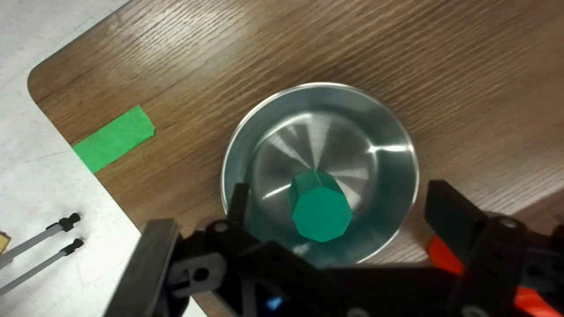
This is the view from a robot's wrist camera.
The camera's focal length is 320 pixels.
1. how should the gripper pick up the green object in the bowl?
grip it by opposite flat sides
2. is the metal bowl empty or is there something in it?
there's something in it
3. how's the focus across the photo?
the wooden surface and bowl are fairly clear, but the gripper up close is a bit blurry.
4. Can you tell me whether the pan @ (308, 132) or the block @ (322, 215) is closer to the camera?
The block is closest.
